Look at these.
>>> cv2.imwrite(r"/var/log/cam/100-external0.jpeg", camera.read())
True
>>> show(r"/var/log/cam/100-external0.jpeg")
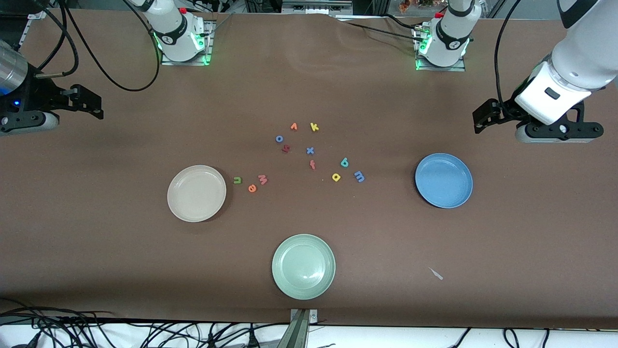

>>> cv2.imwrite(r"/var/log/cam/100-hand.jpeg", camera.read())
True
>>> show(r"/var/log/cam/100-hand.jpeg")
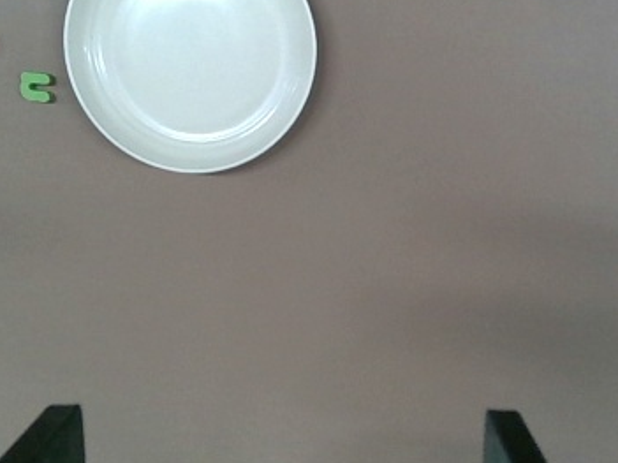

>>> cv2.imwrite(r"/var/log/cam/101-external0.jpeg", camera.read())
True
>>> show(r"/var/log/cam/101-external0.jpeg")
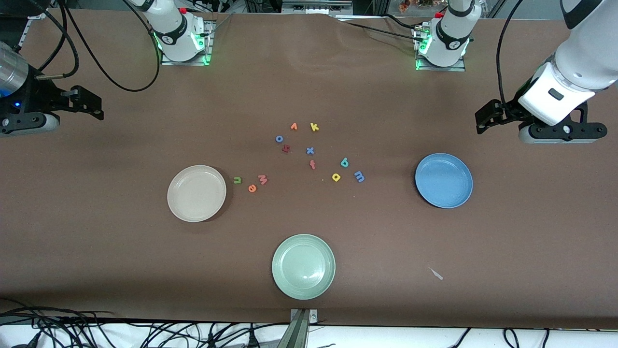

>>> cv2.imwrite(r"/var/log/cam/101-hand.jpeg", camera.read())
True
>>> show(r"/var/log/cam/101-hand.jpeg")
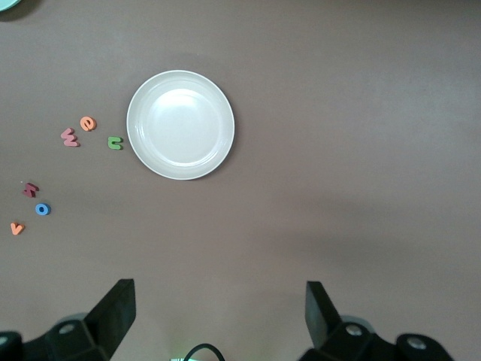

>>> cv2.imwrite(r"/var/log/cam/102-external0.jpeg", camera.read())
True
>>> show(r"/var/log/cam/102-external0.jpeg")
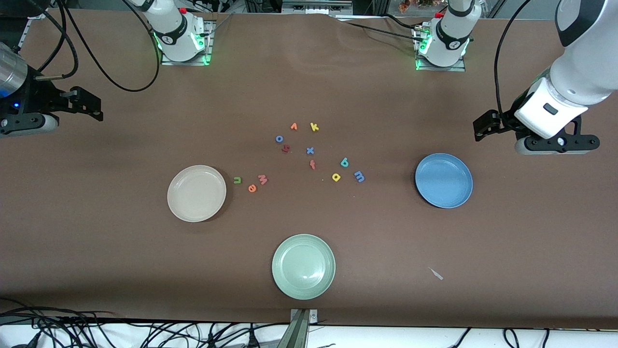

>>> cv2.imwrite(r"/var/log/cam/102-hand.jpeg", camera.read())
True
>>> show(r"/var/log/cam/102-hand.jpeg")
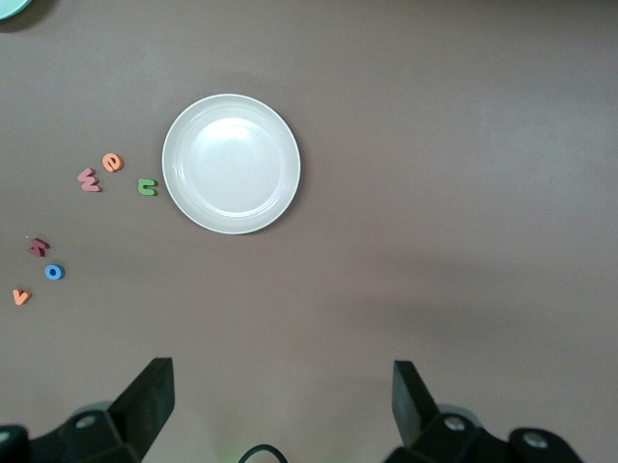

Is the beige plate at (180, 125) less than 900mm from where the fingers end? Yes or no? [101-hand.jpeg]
yes
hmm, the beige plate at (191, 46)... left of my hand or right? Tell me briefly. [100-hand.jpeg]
It's left for the beige plate at (191, 46).
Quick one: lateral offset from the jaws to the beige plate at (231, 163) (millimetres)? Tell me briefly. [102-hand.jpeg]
Estimate: 104mm to the left.
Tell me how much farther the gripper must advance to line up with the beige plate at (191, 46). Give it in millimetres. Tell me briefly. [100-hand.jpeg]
About 407mm, forward only.
